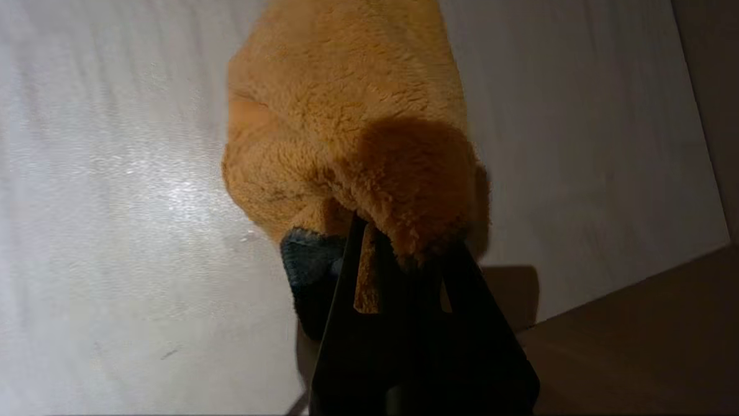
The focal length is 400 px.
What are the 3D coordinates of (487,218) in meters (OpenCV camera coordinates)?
(0.062, 0.005, 0.212)

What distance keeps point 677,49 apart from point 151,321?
319 mm

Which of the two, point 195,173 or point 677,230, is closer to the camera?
point 195,173

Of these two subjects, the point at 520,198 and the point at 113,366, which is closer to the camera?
the point at 113,366

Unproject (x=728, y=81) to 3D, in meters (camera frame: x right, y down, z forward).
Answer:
(0.191, -0.067, 0.211)

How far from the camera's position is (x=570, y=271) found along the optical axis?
221 millimetres

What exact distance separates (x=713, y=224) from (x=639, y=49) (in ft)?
0.371

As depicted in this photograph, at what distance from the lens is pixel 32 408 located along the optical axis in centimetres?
17.4

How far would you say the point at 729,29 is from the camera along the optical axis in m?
0.203

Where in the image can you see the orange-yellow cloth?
[348,106]

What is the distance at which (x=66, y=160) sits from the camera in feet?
0.579

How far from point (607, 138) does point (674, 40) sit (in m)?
0.073

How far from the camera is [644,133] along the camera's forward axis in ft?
0.750

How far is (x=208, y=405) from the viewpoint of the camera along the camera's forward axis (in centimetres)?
18.6

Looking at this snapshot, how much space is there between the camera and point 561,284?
8.71 inches

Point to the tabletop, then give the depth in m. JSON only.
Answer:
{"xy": [94, 200], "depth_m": 0.178}

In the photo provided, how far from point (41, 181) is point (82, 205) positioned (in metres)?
0.019

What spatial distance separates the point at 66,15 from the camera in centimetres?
17.7
